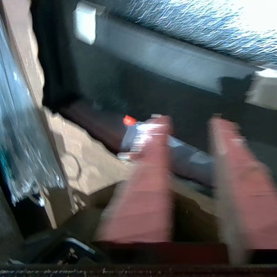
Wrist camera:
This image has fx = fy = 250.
[request] At what distance from the camera does the handle at [171, 65] appear? [millimetres] A rough figure will do.
[reply] From the lens, the handle at [171, 65] is about 204 millimetres away.
[request] At what distance from the camera does the point at [58, 39] appear? [millimetres] A rough figure will do.
[reply] From the lens, the point at [58, 39] is about 258 millimetres away.
[request] At what distance from the camera does the point at [10, 106] appear? [millimetres] A rough figure will do.
[reply] From the lens, the point at [10, 106] is about 613 millimetres away.
[request] At what distance from the camera does the point at [72, 174] appear? [millimetres] A rough figure will do.
[reply] From the lens, the point at [72, 174] is about 696 millimetres away.
[request] At what distance from the camera does the point at [11, 174] appear? [millimetres] A rough figure will do.
[reply] From the lens, the point at [11, 174] is about 686 millimetres away.
